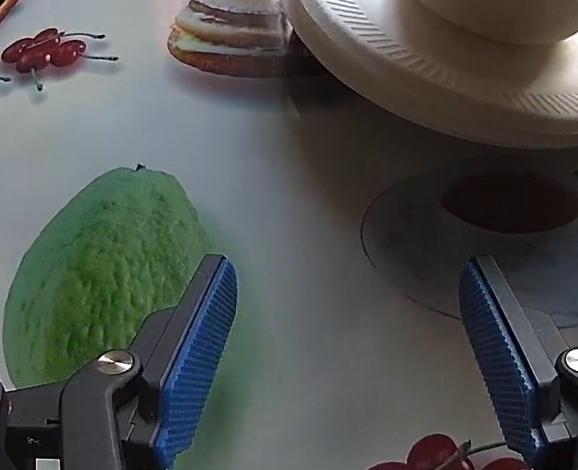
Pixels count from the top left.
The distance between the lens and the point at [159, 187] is 16.6 cm.
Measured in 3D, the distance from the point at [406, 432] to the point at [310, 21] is 13.7 cm.
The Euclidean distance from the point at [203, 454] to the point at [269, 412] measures 2.2 cm.
